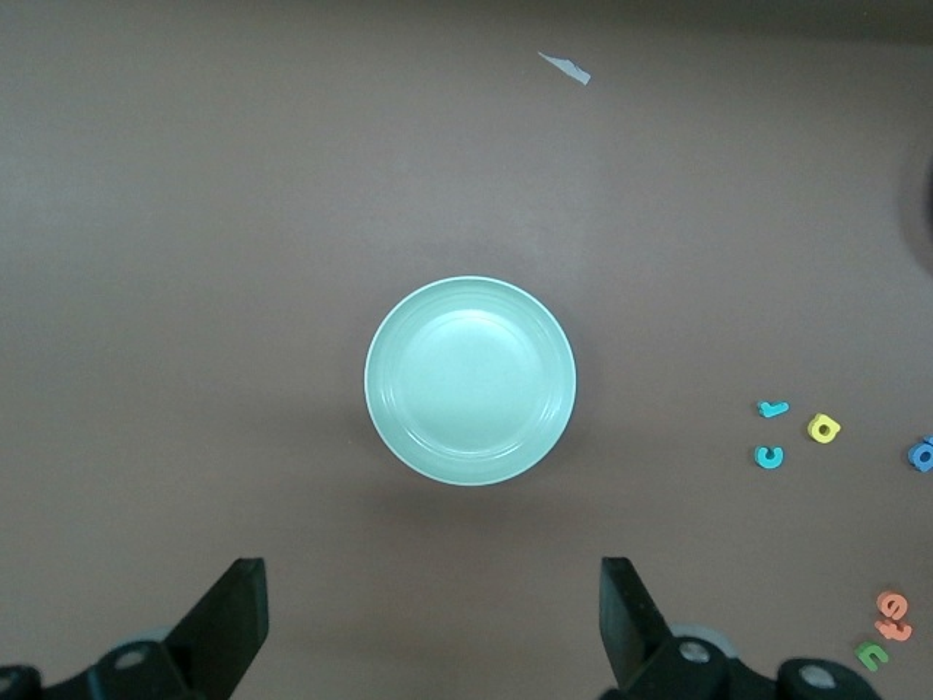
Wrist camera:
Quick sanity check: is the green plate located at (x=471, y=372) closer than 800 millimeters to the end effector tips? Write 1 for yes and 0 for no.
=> 1
